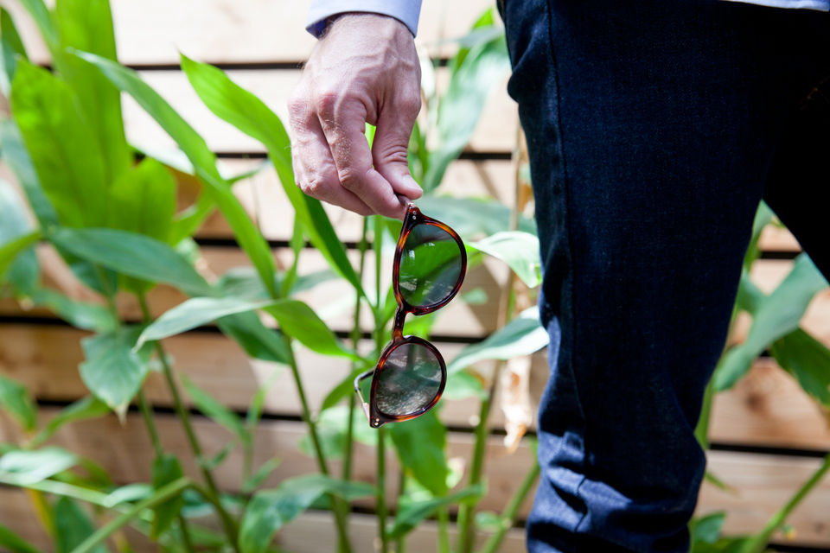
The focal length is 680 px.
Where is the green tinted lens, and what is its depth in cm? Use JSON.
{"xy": [429, 266], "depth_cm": 42.6}
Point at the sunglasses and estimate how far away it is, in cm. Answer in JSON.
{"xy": [417, 296], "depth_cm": 43.4}
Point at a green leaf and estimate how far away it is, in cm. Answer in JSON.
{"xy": [196, 159], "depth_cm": 54.5}
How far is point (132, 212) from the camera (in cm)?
69.7
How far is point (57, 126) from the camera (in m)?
0.660
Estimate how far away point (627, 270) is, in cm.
40.0
